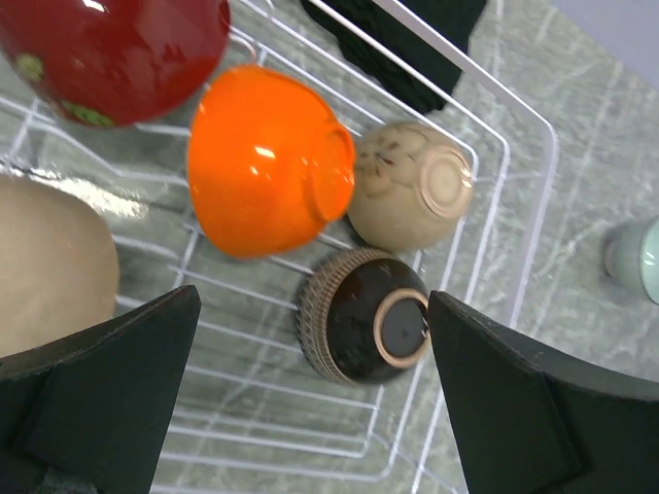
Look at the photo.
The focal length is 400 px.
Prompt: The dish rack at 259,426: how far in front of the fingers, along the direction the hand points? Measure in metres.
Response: 0.013 metres

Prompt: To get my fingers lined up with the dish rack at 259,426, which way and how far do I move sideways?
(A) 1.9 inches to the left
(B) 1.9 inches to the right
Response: (A) 1.9 inches to the left

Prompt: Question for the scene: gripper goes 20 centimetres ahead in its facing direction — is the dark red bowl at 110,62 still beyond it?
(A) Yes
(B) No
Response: (B) No

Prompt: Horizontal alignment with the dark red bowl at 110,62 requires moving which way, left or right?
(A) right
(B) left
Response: (B) left

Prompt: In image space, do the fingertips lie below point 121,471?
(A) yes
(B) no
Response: (B) no

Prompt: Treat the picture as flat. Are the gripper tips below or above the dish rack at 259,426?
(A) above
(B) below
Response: (A) above

